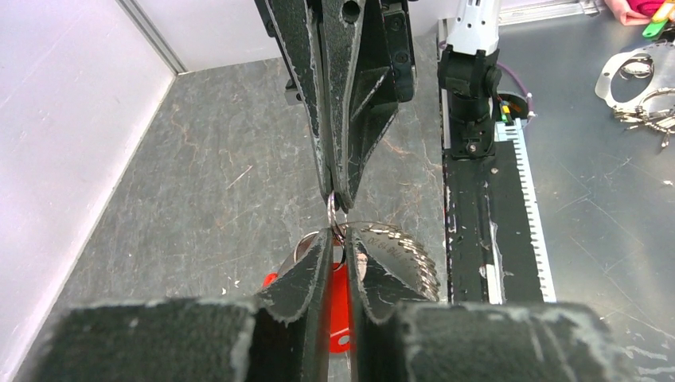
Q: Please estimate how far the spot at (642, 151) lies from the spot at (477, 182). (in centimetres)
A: 23.9 centimetres.
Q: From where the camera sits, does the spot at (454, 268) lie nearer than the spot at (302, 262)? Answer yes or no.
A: No.
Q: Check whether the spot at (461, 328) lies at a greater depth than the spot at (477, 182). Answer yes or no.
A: No.
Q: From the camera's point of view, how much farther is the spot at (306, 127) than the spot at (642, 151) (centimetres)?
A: 20.7 centimetres.
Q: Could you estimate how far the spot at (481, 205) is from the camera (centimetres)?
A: 52.4 centimetres.
